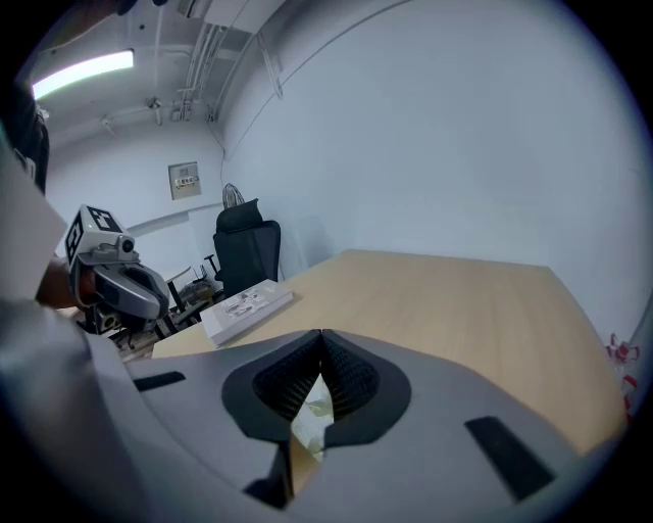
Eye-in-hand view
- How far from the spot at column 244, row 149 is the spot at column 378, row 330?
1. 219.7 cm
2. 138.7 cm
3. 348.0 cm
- 1
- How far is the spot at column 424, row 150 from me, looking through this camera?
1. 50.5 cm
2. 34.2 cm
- 1
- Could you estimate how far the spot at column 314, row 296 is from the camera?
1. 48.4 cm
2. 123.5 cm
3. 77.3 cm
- 1
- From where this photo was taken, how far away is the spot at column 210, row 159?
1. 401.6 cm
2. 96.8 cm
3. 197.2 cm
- 3
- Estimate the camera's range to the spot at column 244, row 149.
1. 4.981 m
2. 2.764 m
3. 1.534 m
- 3
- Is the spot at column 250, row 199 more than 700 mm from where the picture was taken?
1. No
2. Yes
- 2
